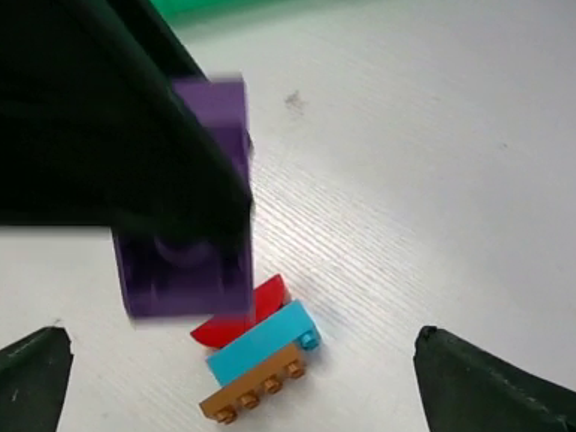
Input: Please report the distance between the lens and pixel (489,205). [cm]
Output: ~37.1 cm
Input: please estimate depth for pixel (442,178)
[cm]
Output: ~38.3 cm
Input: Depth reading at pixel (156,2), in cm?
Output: ~43.3 cm
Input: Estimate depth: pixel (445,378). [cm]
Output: ~12.7 cm
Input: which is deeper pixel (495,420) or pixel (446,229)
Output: pixel (446,229)
